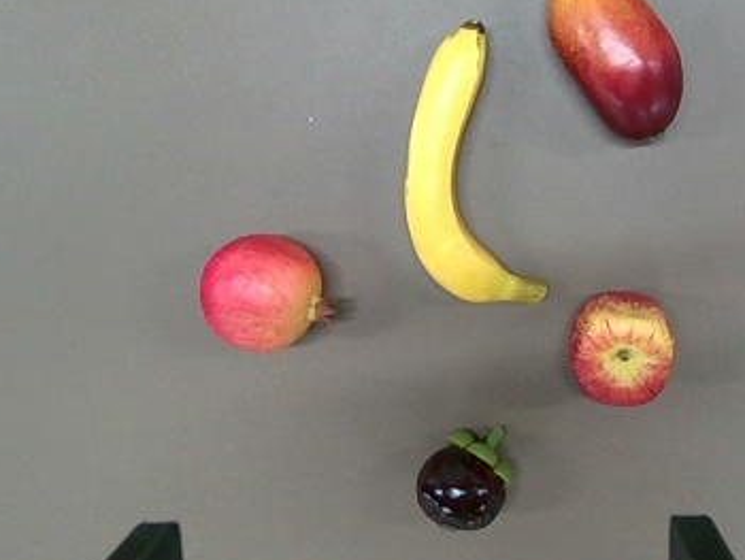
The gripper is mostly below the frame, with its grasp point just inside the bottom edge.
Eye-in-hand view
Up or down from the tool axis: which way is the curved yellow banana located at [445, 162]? Up.
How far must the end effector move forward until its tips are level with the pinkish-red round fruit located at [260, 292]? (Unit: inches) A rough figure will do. 14 in.
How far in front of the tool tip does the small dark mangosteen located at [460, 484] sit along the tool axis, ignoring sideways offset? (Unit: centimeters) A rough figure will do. 37 cm.
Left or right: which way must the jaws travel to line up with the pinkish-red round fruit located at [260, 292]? Left.
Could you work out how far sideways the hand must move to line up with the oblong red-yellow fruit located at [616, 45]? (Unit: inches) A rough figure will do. 3 in right.
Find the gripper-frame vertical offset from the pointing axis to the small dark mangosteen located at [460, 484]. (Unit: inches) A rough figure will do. 6 in down.
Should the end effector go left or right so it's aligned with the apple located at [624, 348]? Right.
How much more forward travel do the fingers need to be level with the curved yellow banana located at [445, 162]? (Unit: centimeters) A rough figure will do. 38 cm.
